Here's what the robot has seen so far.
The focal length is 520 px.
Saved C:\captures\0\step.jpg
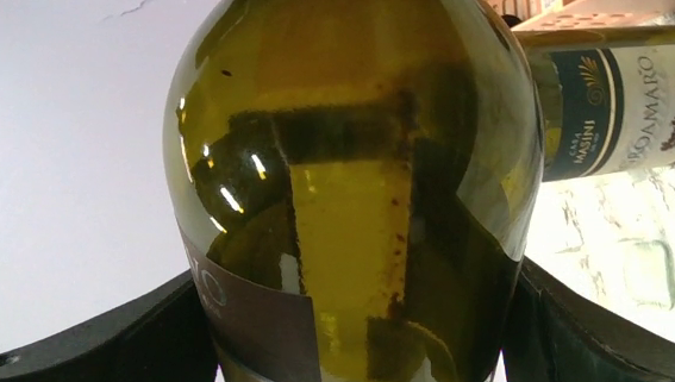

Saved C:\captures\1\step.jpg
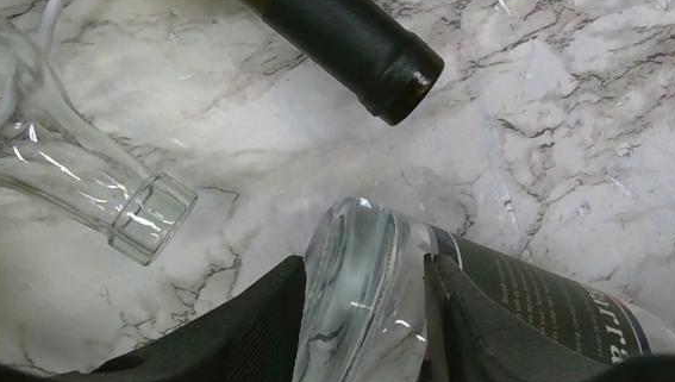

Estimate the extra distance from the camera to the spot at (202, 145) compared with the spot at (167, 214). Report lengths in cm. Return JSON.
{"estimate_cm": 3.4}

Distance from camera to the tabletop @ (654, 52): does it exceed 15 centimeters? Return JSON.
{"estimate": true}

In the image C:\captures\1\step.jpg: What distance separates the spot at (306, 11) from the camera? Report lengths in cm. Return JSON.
{"estimate_cm": 16.2}

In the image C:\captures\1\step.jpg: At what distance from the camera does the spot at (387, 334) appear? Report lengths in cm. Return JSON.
{"estimate_cm": 15.7}

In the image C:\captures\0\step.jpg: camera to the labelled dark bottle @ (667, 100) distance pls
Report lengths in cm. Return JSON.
{"estimate_cm": 22.1}

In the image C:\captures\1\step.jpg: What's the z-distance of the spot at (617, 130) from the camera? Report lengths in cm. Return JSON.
{"estimate_cm": 22.7}

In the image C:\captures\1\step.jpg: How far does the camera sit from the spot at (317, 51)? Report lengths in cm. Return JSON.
{"estimate_cm": 16.9}

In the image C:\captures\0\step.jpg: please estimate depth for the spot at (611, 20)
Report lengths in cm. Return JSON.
{"estimate_cm": 33.8}

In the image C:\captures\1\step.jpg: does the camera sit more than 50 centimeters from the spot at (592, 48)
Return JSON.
{"estimate": false}

